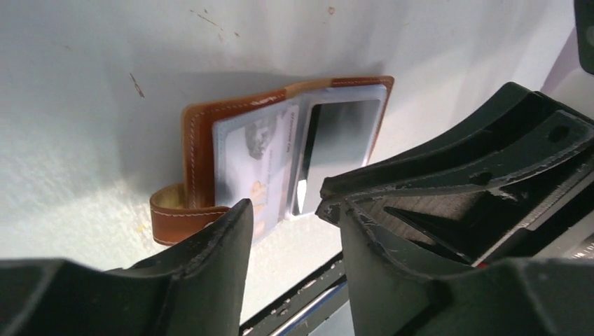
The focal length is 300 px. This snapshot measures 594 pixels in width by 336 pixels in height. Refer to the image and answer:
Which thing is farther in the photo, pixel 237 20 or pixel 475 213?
pixel 475 213

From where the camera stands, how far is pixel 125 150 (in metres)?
0.129

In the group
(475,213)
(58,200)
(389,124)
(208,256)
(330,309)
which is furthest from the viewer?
(330,309)

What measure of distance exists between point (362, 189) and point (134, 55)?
121mm

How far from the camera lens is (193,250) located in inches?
3.30

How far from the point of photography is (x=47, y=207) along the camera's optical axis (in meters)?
0.121

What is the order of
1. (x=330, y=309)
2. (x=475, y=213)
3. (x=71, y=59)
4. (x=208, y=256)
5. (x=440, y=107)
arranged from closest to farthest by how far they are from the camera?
(x=208, y=256), (x=71, y=59), (x=475, y=213), (x=440, y=107), (x=330, y=309)

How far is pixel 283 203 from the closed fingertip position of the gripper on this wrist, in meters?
0.061

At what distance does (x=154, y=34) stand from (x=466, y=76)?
30.6cm

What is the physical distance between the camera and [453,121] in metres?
0.351

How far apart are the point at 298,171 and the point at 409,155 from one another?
0.068 metres

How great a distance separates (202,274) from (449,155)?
13.9 cm

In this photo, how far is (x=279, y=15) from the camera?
0.143m

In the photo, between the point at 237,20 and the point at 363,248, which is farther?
the point at 237,20

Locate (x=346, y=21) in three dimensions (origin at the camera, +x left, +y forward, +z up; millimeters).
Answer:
(-27, 171, 84)

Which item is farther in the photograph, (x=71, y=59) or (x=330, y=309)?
(x=330, y=309)

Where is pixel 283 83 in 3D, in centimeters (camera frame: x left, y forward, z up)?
(0.8, 16.5, 4.7)

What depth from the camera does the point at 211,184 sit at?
15.3 cm

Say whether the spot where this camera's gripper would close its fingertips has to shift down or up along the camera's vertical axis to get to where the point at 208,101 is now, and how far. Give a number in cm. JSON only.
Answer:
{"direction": "up", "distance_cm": 5.0}

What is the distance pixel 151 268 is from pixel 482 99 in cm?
41.7

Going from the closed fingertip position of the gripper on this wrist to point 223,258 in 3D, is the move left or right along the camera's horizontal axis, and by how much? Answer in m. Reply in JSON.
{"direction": "left", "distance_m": 0.021}

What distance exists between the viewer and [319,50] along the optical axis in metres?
0.169

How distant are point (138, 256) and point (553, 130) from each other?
209mm

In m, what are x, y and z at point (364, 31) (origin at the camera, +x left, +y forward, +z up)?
(-0.040, 0.184, 0.085)

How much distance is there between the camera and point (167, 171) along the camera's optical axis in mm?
147

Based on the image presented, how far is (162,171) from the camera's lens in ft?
0.479

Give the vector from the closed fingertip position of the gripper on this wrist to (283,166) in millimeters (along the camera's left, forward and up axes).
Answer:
(8, 38, 19)
